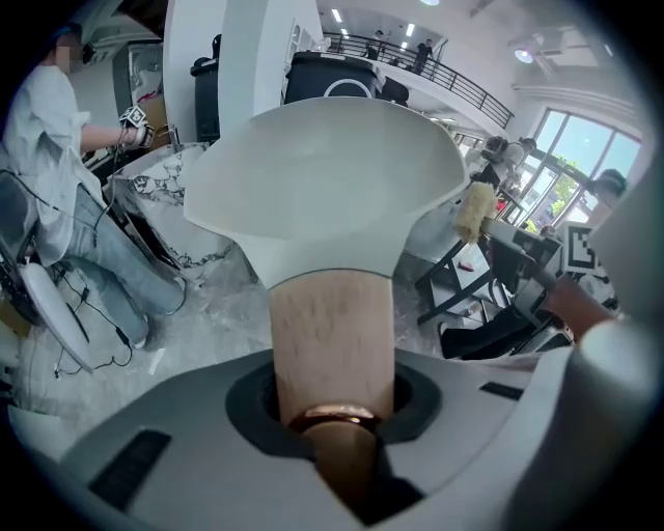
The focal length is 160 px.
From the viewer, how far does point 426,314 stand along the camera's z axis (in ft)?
3.351

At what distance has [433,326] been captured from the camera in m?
1.106

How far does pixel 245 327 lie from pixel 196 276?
19.01 inches

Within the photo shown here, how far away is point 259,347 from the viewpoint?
809 mm

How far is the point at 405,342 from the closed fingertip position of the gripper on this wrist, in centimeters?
112.9

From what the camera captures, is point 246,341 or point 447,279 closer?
point 246,341

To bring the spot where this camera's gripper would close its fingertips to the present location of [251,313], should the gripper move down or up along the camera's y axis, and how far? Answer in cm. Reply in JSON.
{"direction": "down", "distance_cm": 26.5}

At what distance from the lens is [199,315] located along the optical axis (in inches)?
31.77

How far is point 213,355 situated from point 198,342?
0.415 ft

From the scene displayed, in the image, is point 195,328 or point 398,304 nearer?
point 195,328

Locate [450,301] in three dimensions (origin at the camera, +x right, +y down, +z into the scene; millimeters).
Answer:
(742, 233, 833)

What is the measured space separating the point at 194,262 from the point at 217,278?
0.711 ft

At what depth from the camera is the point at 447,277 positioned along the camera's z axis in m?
1.146

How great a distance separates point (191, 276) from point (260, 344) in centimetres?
62.8

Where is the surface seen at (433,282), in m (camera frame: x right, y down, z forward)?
(0.825, 0.151, 1.151)

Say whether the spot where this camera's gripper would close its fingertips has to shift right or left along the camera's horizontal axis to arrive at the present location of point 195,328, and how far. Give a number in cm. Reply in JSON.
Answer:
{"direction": "left", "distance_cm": 86.7}

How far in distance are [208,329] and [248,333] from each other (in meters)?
0.270

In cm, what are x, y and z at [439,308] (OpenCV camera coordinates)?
(72.0, 30.0, 91.6)

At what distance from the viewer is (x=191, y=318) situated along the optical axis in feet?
2.553

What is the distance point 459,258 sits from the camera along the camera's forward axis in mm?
1004

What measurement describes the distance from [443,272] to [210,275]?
181.9cm

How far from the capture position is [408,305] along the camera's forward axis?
1.184 meters

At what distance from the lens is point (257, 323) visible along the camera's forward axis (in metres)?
0.889

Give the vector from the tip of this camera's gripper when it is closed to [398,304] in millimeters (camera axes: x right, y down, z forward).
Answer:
(520, 267, 1060)
